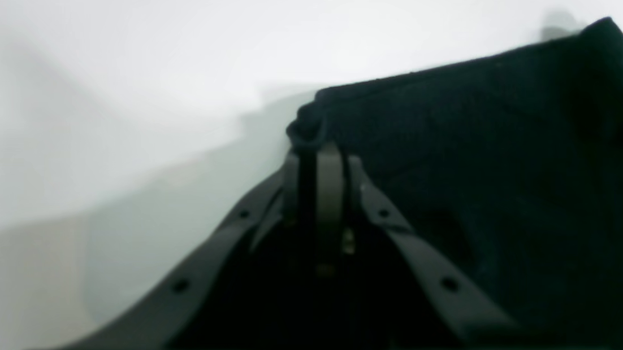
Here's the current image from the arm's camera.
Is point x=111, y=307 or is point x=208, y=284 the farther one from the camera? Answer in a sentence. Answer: Point x=111, y=307 is more distant.
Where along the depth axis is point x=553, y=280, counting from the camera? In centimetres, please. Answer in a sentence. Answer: It's about 12 centimetres away.
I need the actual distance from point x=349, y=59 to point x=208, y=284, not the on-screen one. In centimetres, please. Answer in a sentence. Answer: It's about 9 centimetres.
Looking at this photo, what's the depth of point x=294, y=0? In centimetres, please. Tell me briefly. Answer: Maybe 11 centimetres.
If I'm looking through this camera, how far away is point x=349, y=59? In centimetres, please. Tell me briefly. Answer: 12 centimetres, roughly.
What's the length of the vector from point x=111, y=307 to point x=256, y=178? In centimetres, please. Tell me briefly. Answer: ~8 centimetres
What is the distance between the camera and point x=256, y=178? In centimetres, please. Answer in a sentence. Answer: It's 12 centimetres away.
